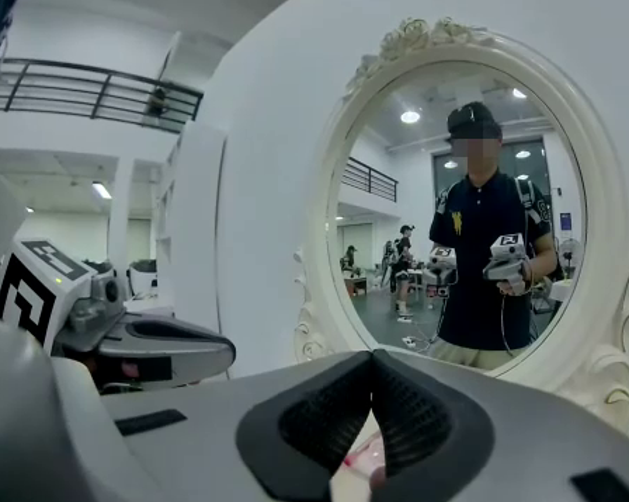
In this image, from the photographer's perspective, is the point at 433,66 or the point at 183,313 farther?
the point at 183,313

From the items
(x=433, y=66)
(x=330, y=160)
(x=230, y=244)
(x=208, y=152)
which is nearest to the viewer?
(x=433, y=66)

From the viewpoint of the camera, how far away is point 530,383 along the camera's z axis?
0.499 feet

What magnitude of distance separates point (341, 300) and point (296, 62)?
2.741ft

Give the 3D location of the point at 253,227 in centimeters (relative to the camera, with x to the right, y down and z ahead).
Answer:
(-24.0, -8.9, 84.8)

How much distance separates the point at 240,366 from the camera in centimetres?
112.0

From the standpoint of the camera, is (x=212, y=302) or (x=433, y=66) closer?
(x=433, y=66)

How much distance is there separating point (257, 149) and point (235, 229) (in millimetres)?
391

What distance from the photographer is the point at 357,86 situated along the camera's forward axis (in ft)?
1.20

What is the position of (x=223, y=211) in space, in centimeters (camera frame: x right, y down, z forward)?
(-51.2, -21.8, 119.9)

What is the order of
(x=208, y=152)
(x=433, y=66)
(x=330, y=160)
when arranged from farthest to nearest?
(x=208, y=152) → (x=330, y=160) → (x=433, y=66)

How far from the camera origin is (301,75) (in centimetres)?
61.1

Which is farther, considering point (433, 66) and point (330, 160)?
point (330, 160)

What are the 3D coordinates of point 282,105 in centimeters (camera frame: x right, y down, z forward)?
(-13.6, -51.4, 69.3)

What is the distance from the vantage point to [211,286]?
129.1 centimetres

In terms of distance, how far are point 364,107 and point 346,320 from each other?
1.477ft

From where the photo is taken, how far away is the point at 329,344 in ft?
1.49

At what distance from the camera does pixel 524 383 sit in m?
0.16

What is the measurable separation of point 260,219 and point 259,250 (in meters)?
0.11

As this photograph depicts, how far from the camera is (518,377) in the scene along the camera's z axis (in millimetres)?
169

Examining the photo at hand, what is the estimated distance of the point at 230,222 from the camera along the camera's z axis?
3.579 feet

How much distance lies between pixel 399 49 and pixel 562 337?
533 millimetres

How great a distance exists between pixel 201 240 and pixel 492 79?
4.690 ft
